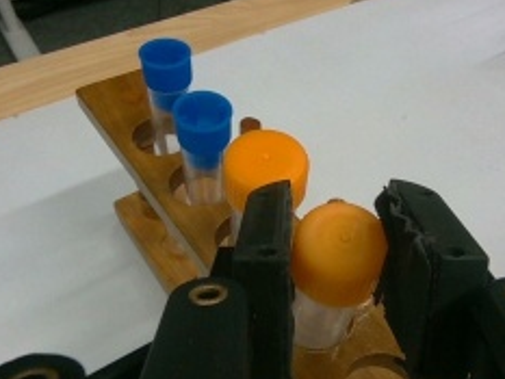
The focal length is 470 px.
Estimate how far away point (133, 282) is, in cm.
23.2
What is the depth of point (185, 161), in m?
0.142
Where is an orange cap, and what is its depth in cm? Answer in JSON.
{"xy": [341, 243], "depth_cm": 8.5}
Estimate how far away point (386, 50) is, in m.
0.389
